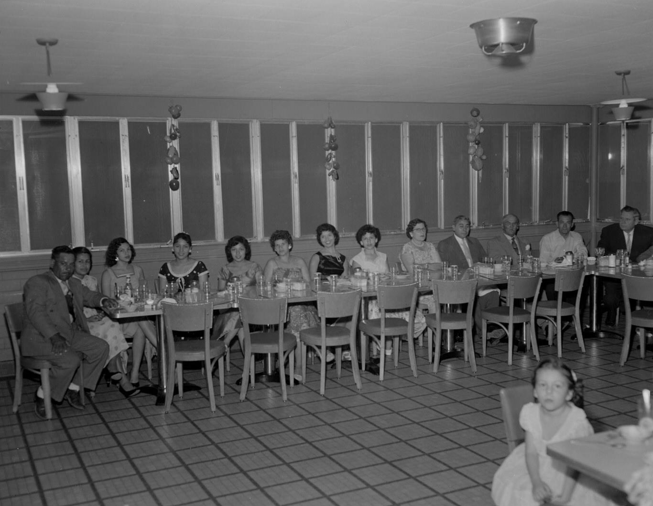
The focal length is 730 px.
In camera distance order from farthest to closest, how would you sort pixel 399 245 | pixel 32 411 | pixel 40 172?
pixel 399 245, pixel 40 172, pixel 32 411

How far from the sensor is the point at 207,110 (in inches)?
352

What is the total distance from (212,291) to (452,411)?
10.2 ft

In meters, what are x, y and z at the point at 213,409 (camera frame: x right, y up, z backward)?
(-0.97, -1.34, -6.23)

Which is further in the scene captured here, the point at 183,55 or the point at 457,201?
the point at 457,201

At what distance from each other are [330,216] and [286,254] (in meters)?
2.00

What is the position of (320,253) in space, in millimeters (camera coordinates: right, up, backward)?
(-73, -5, -8281)

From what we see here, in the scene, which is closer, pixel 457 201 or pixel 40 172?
pixel 40 172

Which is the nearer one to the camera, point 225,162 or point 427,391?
point 427,391

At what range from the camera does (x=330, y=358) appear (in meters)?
7.70

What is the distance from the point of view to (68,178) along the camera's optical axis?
8.24 meters

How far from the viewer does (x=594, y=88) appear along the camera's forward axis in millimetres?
9096

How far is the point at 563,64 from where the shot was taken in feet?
23.3

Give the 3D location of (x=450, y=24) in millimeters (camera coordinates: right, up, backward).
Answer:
(891, 1644, -5242)

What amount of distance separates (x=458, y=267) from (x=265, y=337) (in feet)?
10.4

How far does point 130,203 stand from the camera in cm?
859

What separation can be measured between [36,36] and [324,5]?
7.02ft

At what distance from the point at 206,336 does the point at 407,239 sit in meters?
4.66

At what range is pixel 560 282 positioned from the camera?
7.74 metres

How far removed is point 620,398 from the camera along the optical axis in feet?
20.6

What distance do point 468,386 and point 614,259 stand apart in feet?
9.78

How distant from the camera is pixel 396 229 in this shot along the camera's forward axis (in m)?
10.4

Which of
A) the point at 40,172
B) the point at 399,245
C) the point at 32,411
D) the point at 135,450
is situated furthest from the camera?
the point at 399,245
